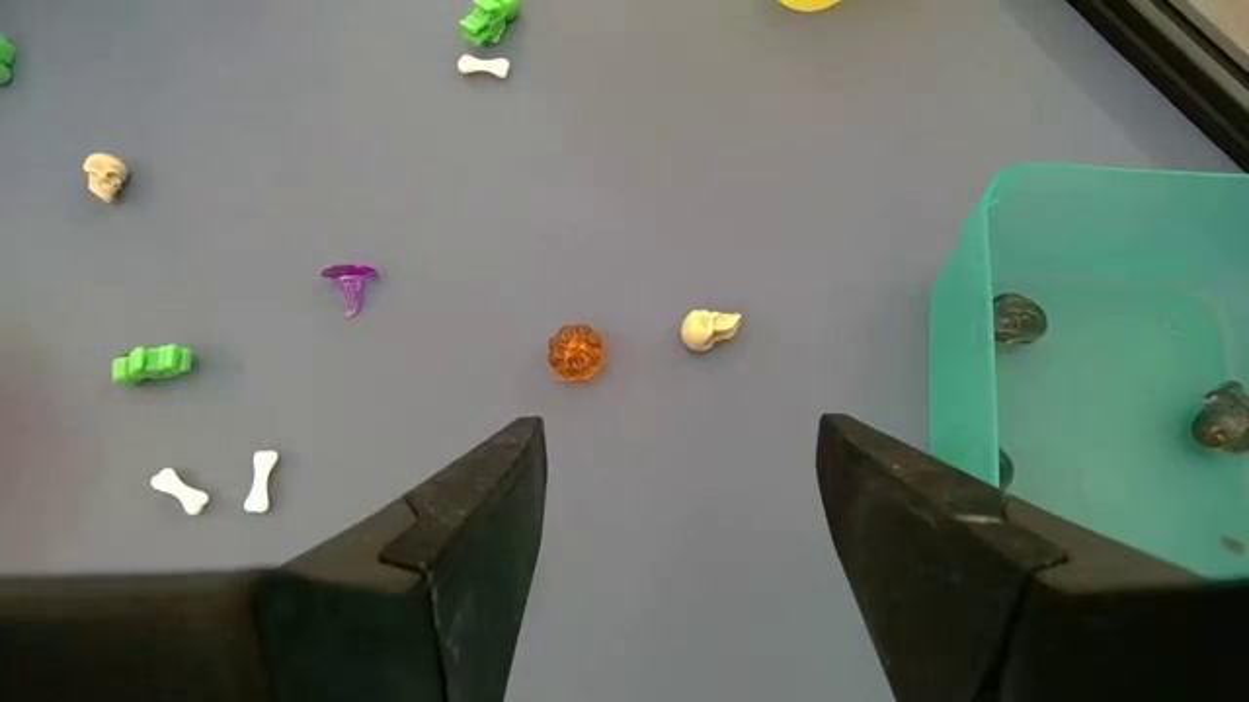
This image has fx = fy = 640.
If you use the orange pumpkin-like bead as a reference, is the purple trinket on the left or the right in the photo?
Left.
Using the wrist camera's axes, express the position of the purple trinket at pixel (x=350, y=287) relative to the teal plastic tray at pixel (x=1093, y=351) as left/right, up/down and forward/back distances. Use centimetres.
Left by 30.6 centimetres, then up by 2.9 centimetres, then forward by 3.7 centimetres.
Does the orange pumpkin-like bead measure over 1 centimetre across? (yes/no)
Yes.
